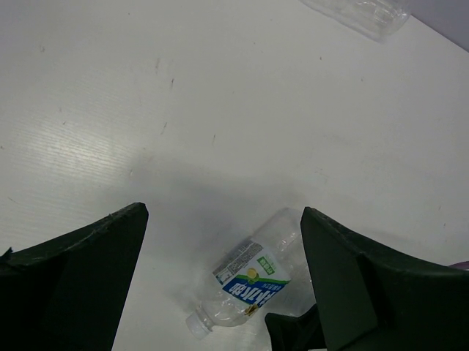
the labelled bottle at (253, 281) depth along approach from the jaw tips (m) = 0.035
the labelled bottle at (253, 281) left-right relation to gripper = right
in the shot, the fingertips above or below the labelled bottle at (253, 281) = above
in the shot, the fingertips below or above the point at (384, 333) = above
